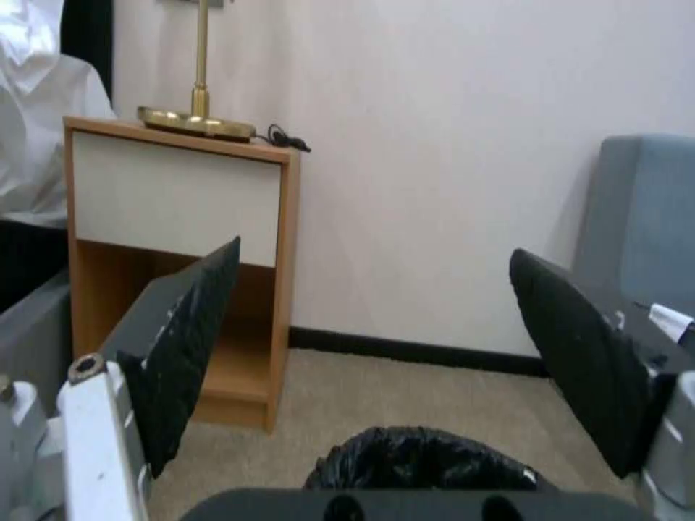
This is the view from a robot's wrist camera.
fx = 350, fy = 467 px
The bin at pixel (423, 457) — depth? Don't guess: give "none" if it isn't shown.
34.7 cm
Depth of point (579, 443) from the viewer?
87.3 cm
